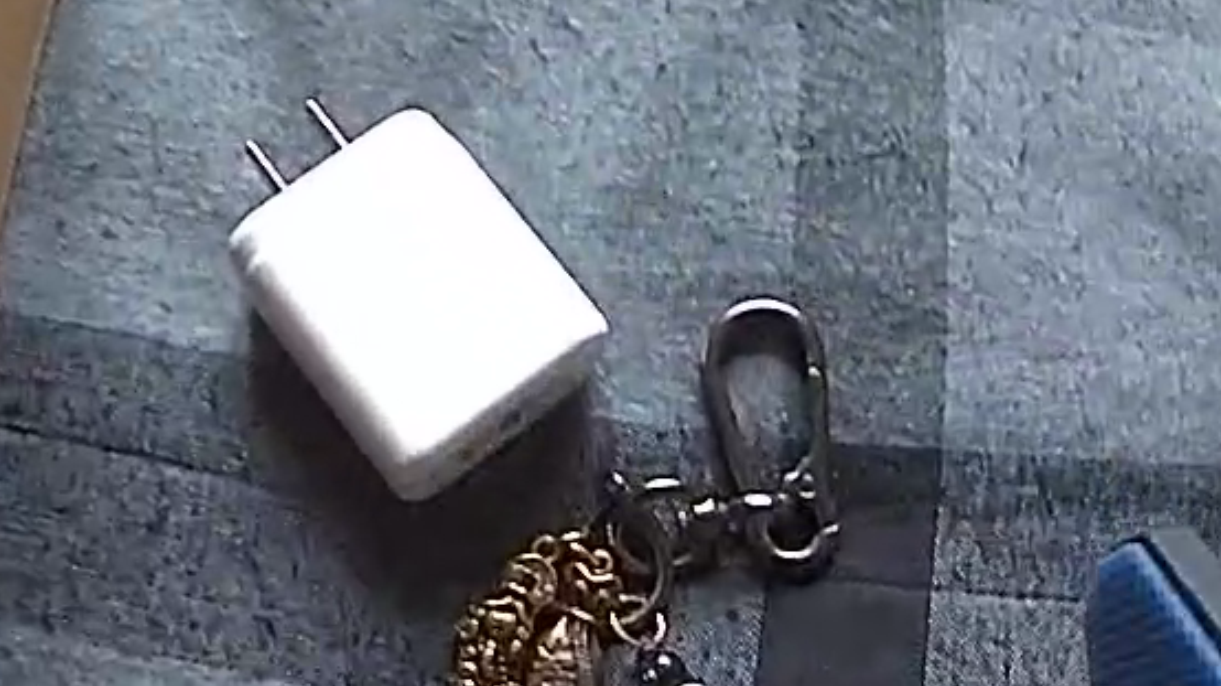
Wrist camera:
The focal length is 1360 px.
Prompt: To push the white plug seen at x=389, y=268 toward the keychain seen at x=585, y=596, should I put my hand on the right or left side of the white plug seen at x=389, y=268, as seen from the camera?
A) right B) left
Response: B

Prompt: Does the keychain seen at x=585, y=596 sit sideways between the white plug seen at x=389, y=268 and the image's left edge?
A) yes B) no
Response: B

